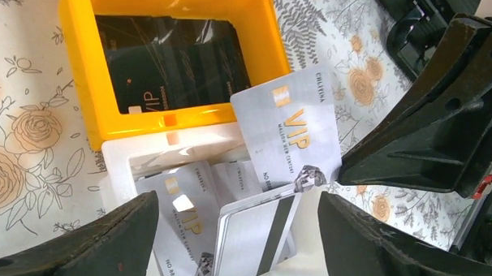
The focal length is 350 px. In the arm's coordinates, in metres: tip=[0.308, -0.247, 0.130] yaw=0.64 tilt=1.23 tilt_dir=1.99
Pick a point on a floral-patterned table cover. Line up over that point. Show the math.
Floral-patterned table cover: at (3, 170)
Going straight down, the gripper lands at: (153, 224)
Error right in the image ≈ -0.094 m
Error up in the image ≈ 0.026 m
Image right, in the arm's axes = (cos(yaw), sin(yaw)) = (cos(0.64), sin(0.64)) = (0.802, 0.597)
Image up, in the arm's axes = (-sin(yaw), cos(yaw)) = (-0.597, 0.802)
Move = error right × image right + error up × image up = -0.094 × (0.802, 0.597) + 0.026 × (-0.597, 0.802) = (-0.091, -0.035) m
Target = tip + move = (0.308, -0.247) + (-0.091, -0.035) = (0.217, -0.282) m
Distance to move = √((-0.091)² + (-0.035)²) = 0.097 m
Lined up to begin with (within 0.02 m)? 0.097 ≥ 0.02, so no
